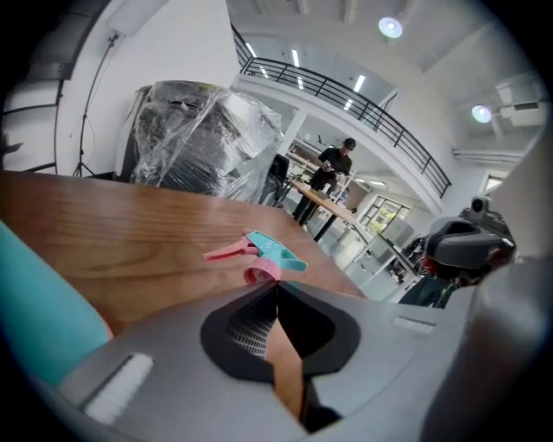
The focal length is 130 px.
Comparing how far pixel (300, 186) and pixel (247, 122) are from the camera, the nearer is pixel (247, 122).
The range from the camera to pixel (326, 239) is 2.68m.
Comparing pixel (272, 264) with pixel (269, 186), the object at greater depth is pixel (269, 186).
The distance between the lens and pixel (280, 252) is 0.13m.
